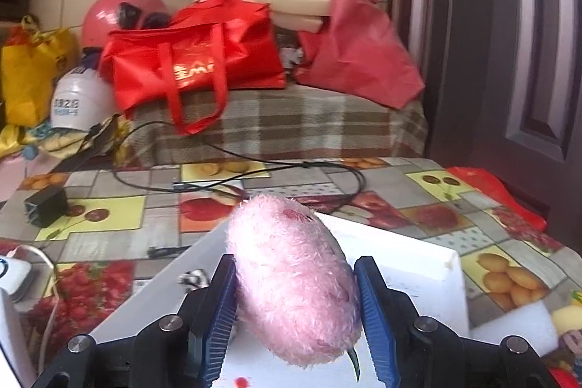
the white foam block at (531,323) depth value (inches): 7
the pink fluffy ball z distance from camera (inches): 4
